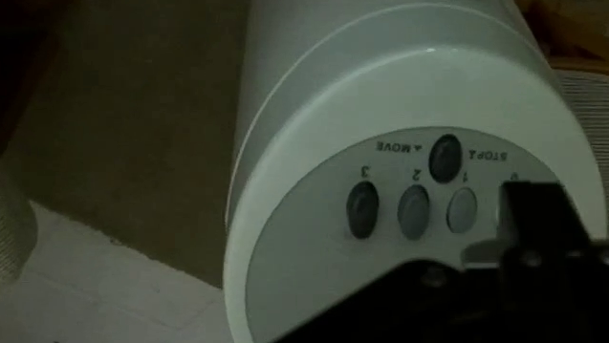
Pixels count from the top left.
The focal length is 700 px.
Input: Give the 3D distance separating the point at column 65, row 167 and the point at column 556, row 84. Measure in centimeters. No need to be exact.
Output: 105cm
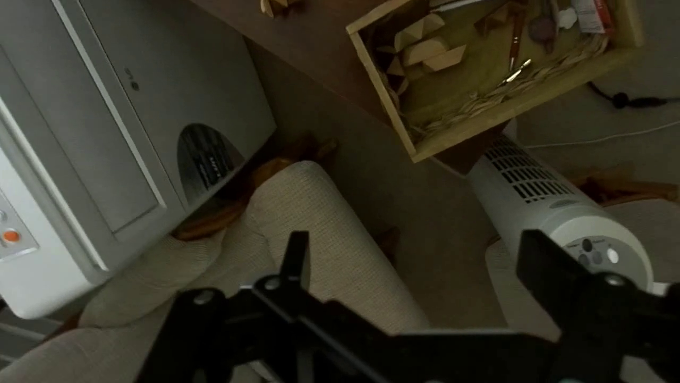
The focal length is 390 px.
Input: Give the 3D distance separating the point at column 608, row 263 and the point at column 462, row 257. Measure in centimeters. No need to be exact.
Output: 90cm
